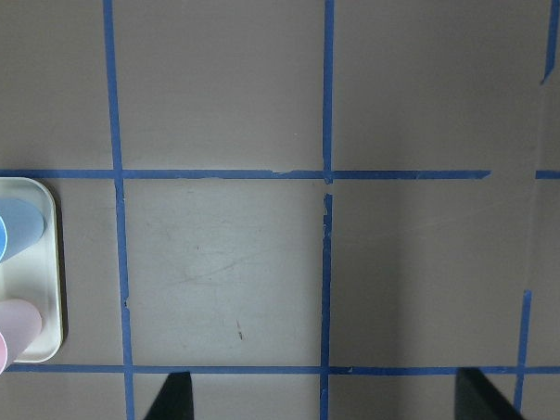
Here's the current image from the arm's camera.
Project the fingertip-to-cup @ [14, 319] vector onto the approach axis: how long is it? (Unit: cm)

In the pointing direction, the distance still to close between the jaws and the cup @ [14, 319] is 29.5 cm.

The cup @ [14, 319] is on the left or the right of the end effector?

With the gripper as reference, the cup @ [14, 319] sits to the left.

